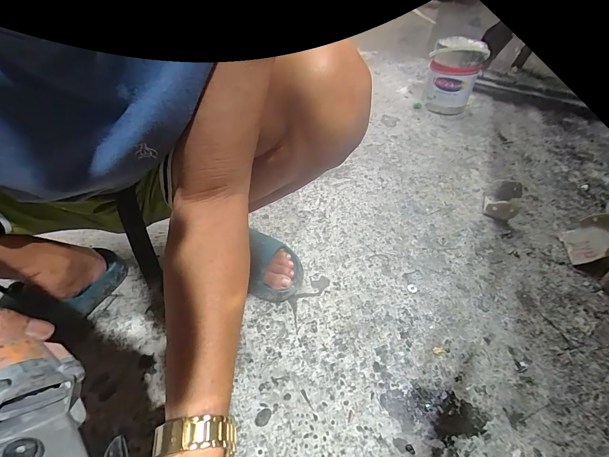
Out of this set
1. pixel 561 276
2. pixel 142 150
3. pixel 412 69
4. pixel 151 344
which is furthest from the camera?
pixel 412 69

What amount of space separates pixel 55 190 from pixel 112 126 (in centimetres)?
7.7

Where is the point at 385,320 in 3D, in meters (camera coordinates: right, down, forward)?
(0.144, 0.164, 0.567)

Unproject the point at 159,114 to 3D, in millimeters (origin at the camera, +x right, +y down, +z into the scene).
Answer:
(-112, -88, 246)

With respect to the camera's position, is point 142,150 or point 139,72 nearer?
point 139,72

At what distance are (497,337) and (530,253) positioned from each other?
0.346 metres

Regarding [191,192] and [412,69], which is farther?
[412,69]

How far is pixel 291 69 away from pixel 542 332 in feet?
2.097

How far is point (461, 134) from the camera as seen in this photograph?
4.047 ft

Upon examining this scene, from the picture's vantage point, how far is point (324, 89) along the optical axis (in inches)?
10.65

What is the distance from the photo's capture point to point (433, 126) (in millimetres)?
1233

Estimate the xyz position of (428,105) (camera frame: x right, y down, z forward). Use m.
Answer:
(0.525, -0.519, 1.347)

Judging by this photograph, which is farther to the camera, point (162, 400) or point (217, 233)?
point (162, 400)

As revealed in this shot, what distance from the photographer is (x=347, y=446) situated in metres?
0.427

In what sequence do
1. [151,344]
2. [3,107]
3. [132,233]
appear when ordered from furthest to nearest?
[151,344], [132,233], [3,107]

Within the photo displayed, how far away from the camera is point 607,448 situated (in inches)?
17.36

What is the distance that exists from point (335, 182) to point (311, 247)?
249 mm

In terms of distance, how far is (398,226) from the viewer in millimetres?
766

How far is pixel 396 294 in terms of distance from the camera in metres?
0.614

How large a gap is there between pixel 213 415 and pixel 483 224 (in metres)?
0.821

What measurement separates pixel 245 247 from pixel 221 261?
0.033 metres

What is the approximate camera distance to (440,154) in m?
1.069

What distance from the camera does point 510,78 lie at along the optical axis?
155.9cm
